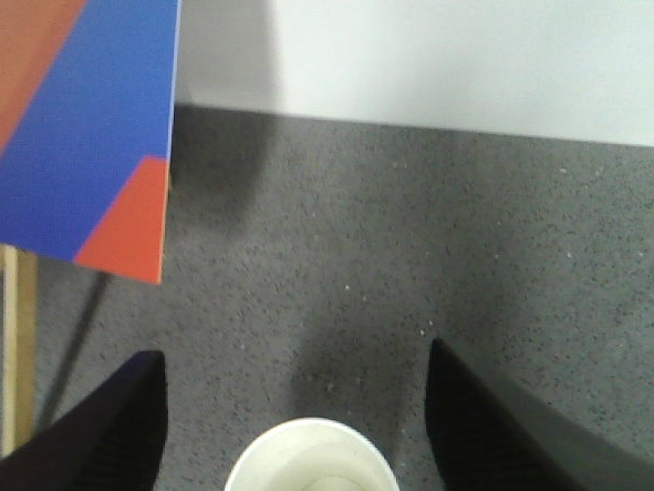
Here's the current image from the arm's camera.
Input: Estimate how far the cup at (313, 488) sits to the left or right of the gripper tips. Use m.
Output: Around 0.015 meters to the right.
Input: Vertically, in the gripper's view, how far is the cup at (313, 488) from the jaws' center line, in m?
Output: About 0.228 meters down.
Input: how far do I still have to push forward to be even with the cup at (313, 488)
Use m.
Output: Something like 0.188 meters.
